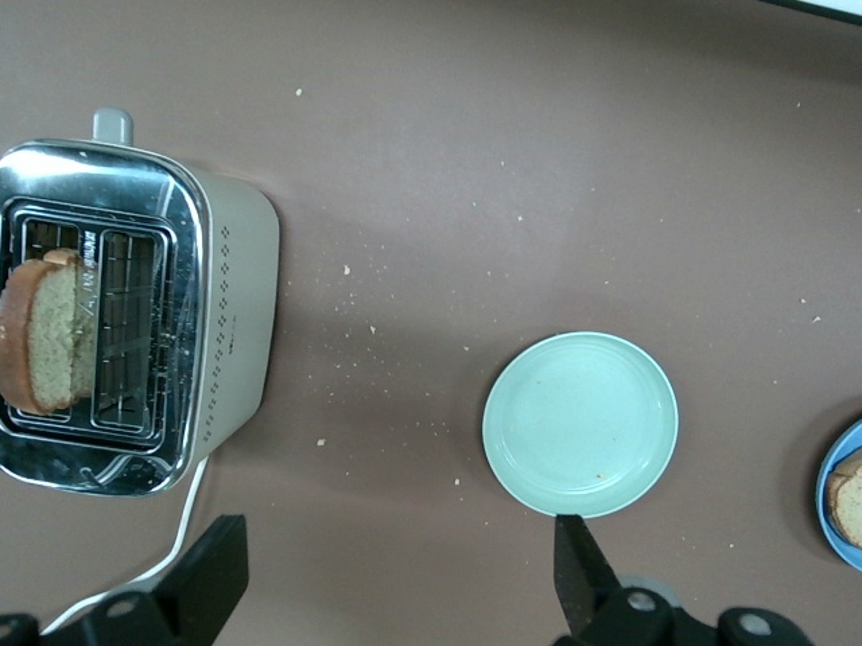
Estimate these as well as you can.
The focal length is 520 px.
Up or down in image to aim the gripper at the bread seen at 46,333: up
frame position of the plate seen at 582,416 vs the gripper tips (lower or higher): higher
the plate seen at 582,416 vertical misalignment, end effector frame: down: 6.3 cm
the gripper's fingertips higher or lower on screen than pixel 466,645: higher
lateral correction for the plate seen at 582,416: right
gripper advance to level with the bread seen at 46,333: 16.5 cm
